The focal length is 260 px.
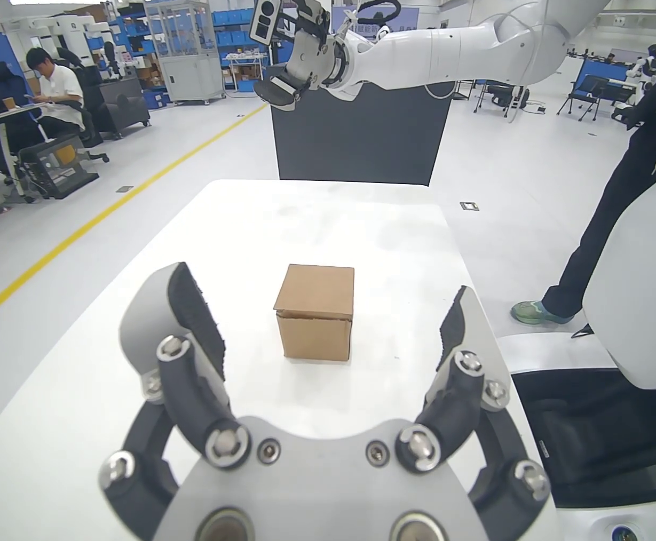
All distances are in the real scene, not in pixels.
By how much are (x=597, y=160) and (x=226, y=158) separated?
4330 mm

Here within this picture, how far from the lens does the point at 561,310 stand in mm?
1091

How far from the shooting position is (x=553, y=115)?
4.530 meters

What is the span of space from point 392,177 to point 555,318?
100.1 centimetres

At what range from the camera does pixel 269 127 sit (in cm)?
366.1

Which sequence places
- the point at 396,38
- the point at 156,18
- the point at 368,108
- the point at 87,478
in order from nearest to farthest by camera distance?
the point at 87,478
the point at 396,38
the point at 368,108
the point at 156,18

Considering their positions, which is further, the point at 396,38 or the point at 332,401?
the point at 396,38

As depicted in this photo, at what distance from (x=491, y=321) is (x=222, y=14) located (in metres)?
7.943

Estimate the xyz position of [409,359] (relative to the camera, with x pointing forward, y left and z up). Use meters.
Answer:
(0.311, -0.100, -0.109)

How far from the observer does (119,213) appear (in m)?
1.872

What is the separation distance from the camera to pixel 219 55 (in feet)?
18.099

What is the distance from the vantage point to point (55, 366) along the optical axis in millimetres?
300

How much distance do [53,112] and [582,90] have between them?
328.54 inches

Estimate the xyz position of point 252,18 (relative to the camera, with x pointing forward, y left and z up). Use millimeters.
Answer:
(354, 112, 371)

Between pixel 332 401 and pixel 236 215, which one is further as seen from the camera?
pixel 236 215

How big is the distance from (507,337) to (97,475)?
2.985 feet

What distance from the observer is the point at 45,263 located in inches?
56.12

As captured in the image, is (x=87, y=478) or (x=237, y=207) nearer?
(x=87, y=478)

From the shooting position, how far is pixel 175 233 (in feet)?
1.689

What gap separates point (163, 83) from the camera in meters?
6.143

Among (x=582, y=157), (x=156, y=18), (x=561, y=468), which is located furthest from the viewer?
(x=156, y=18)

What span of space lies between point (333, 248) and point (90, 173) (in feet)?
10.323

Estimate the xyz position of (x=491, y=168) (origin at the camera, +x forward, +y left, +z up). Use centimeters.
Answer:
(252.6, -164.0, 101.8)
